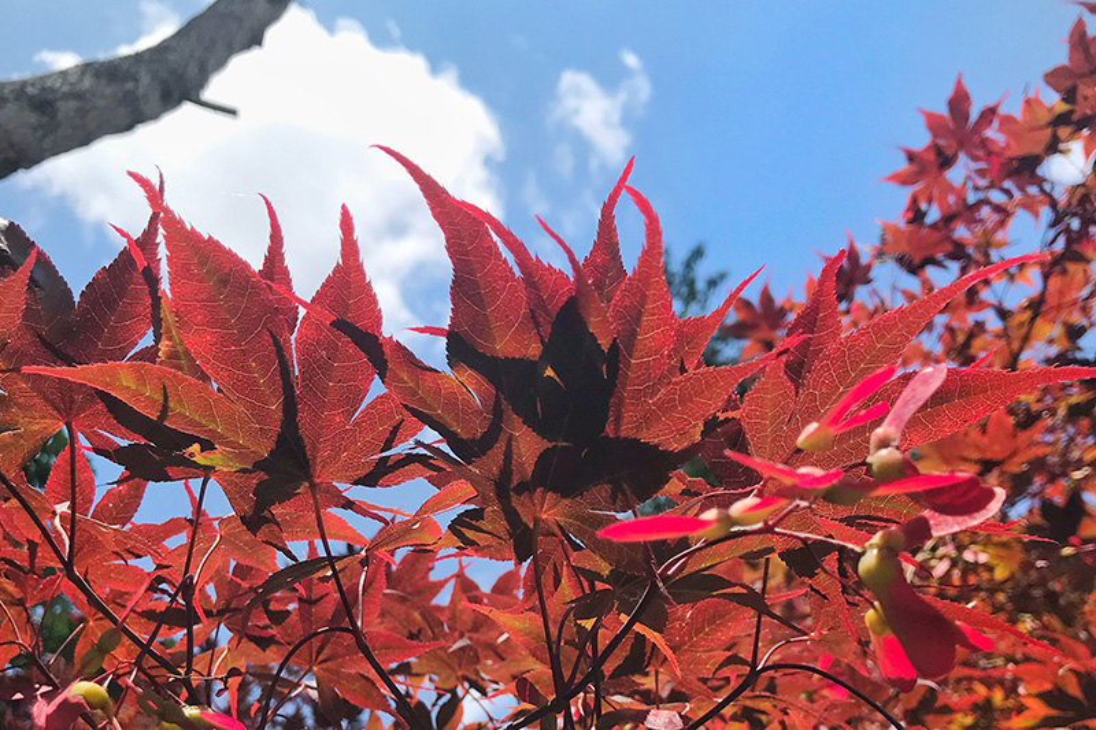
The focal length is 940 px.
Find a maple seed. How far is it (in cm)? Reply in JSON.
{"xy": [841, 411], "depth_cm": 11.8}
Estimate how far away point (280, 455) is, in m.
0.172
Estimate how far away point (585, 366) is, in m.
0.149
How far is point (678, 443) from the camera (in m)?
0.155
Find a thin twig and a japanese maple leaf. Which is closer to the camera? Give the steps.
Thin twig: at (191, 577), depth ≈ 20.8 cm
Japanese maple leaf: at (561, 369), depth ≈ 15.0 cm
Compare the depths: 15.0 < 20.8
Answer: japanese maple leaf
